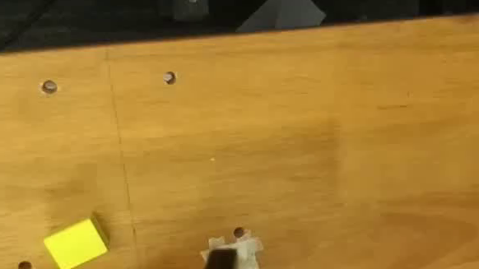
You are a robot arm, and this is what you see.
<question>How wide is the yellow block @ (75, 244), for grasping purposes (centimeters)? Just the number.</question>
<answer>2.9</answer>
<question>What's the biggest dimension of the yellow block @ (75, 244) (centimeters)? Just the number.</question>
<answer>4.1</answer>
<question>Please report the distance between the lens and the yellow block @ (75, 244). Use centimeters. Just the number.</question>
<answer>41.6</answer>
